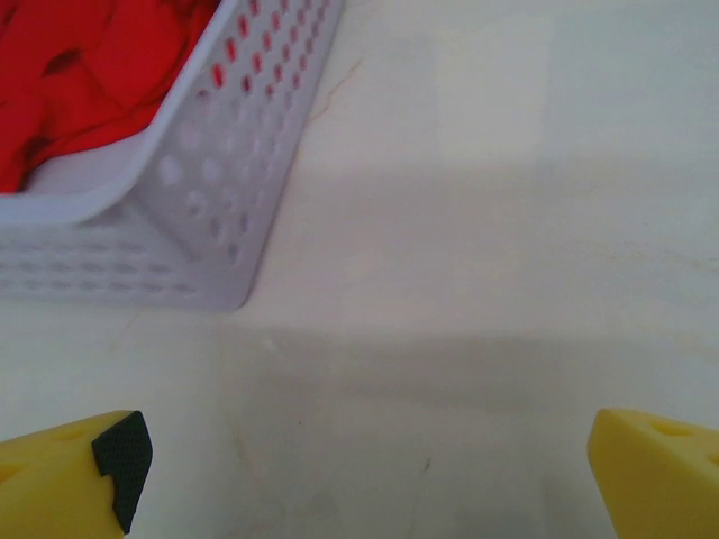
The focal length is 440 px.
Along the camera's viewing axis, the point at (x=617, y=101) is 0.196 meters out.
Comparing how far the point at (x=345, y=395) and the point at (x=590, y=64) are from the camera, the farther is the point at (x=590, y=64).
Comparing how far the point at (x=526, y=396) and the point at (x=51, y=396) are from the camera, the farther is the point at (x=51, y=396).
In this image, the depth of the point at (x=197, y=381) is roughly 0.169 meters.
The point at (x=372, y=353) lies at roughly 0.159 meters from the camera.
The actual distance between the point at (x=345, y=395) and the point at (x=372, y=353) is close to 0.018 meters.
